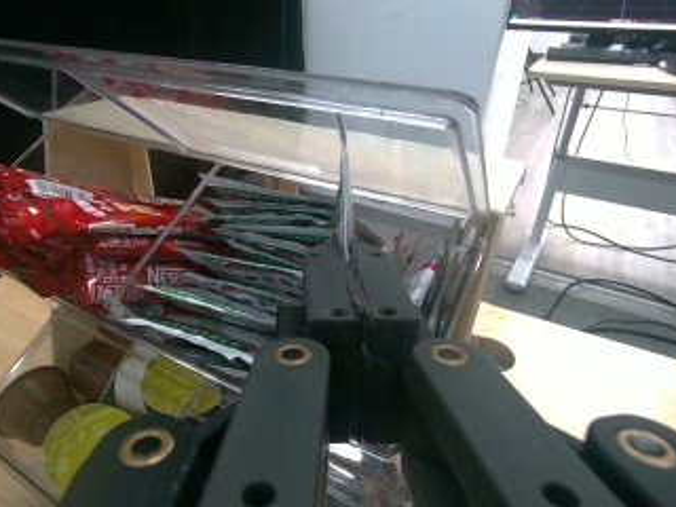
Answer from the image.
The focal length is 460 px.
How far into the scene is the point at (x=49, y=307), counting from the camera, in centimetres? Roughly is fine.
49 cm
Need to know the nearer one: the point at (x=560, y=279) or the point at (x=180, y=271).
the point at (x=180, y=271)
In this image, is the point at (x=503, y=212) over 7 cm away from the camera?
yep
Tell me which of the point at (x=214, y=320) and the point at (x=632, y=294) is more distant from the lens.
the point at (x=632, y=294)
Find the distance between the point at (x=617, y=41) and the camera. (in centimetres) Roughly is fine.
158 cm
